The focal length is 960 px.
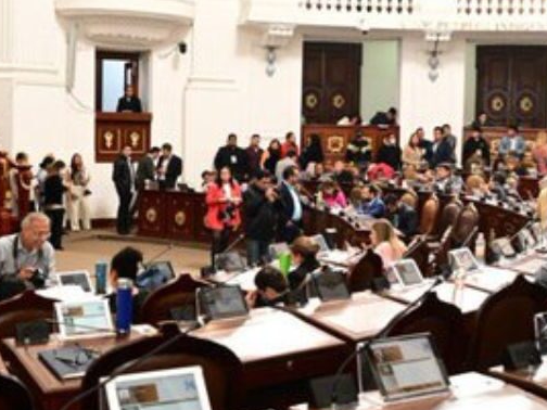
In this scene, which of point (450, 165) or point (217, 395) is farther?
point (450, 165)

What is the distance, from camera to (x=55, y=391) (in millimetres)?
3186

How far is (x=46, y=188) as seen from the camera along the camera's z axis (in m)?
13.3

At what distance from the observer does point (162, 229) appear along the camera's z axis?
47.5 feet

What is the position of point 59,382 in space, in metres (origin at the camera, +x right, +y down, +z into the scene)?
(-0.73, 0.61, 3.28)

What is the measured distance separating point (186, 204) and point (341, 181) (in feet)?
7.56

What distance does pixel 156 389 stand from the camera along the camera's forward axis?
240cm

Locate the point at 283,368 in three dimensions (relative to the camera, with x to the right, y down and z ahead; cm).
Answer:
(4, 61, 359)

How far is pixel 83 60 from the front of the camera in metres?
16.0

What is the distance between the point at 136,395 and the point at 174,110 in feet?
48.7

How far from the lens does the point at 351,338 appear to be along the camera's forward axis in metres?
3.82

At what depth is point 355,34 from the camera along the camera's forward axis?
61.3ft

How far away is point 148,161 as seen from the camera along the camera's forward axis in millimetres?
15092

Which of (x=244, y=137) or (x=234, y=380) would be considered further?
(x=244, y=137)

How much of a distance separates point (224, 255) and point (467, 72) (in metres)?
14.1

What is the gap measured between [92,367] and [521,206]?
8.48 m

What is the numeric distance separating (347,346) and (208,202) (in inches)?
342

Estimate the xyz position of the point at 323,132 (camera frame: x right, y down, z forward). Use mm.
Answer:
(950, -1352, 18063)

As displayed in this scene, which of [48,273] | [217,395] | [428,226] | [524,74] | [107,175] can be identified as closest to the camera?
[217,395]

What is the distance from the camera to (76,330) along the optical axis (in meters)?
3.97

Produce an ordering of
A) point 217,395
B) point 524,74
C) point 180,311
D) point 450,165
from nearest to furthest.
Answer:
1. point 217,395
2. point 180,311
3. point 450,165
4. point 524,74

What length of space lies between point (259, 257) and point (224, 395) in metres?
5.63

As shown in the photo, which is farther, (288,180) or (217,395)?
(288,180)
